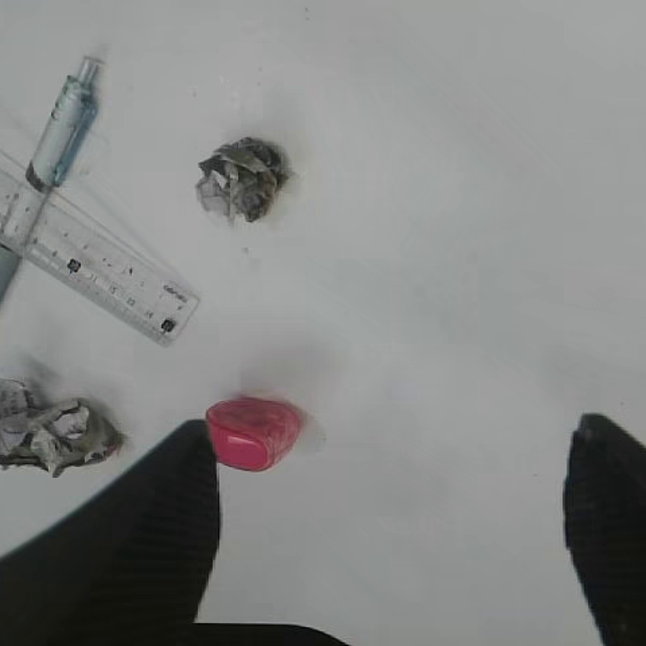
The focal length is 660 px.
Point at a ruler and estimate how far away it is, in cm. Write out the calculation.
Pixel: (66, 245)
Edge pixels: (40, 268), (81, 213)
Size in pixels = sqrt((81 - 40)^2 + (268 - 213)^2) = 69 px
True size ≈ 3.1 cm
Distance from the camera = focal length * true size / size in pixels = 660 * 3.1 / 69 = 29.7 cm
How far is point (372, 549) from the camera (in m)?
0.325
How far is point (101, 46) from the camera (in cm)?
29.5
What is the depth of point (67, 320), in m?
0.323
